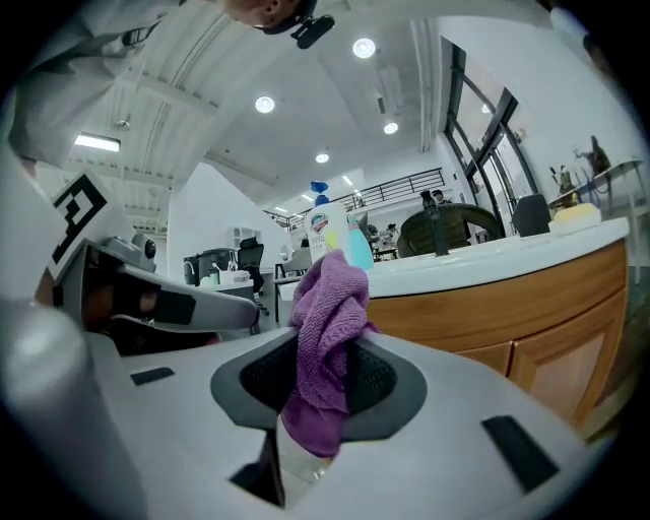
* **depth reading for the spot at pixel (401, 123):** 3.90 m
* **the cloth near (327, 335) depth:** 0.07 m
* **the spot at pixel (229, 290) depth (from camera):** 0.76 m
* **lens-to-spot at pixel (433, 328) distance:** 0.14 m
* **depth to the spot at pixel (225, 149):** 4.06 m
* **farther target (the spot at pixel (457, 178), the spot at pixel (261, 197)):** the spot at pixel (261, 197)
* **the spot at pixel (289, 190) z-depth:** 6.36 m
